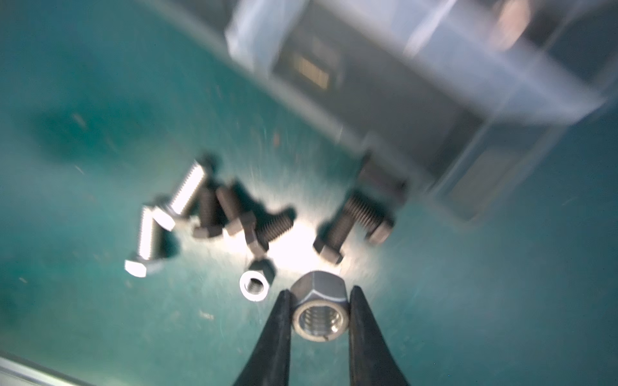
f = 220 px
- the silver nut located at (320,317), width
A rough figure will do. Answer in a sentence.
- In reality, the silver nut located at (320,317) is 2 centimetres wide.
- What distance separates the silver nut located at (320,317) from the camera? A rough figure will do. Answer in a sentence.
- The camera's distance to the silver nut located at (320,317) comes out to 9 centimetres.
